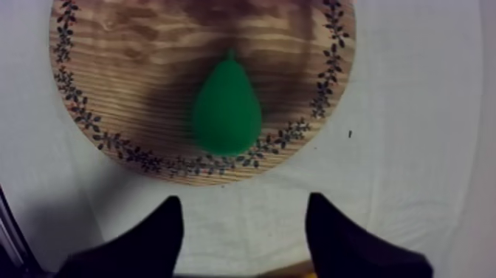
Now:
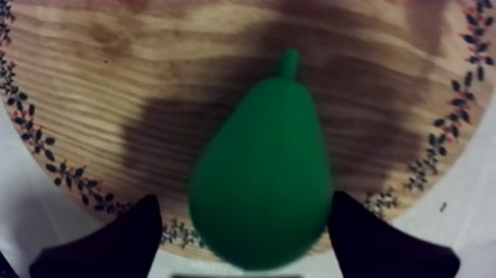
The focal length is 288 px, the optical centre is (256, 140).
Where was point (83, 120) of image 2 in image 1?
[120, 102]
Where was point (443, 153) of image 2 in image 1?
[330, 92]
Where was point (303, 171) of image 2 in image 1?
[241, 95]
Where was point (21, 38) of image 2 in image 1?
[78, 57]
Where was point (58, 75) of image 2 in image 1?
[104, 78]
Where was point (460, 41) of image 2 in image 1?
[323, 29]
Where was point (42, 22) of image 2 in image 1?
[92, 48]
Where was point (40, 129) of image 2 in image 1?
[90, 112]
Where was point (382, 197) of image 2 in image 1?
[299, 124]
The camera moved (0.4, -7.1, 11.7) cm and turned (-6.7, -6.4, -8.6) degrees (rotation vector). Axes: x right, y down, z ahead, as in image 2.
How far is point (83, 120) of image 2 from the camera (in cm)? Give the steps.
Match in image 1: (120, 102)
Lens distortion: too large to triangulate
Depth by eye ≈ 13.6 cm
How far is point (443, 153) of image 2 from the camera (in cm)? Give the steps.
Match in image 1: (330, 92)
Lens distortion: too large to triangulate
Depth by eye ≈ 13.8 cm
